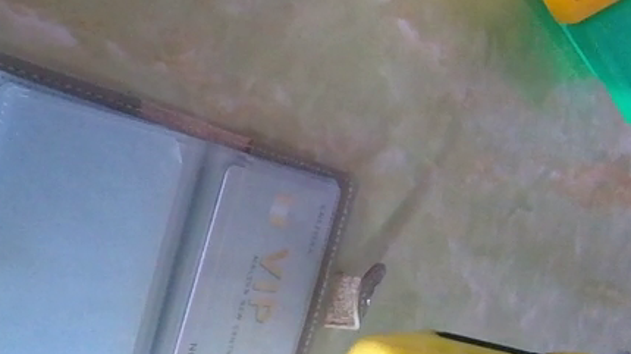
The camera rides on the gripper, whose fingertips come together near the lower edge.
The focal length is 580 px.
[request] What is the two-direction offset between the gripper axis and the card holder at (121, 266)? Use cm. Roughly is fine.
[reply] left: 3; down: 3
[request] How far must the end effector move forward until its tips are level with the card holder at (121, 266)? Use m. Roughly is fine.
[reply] 0.06
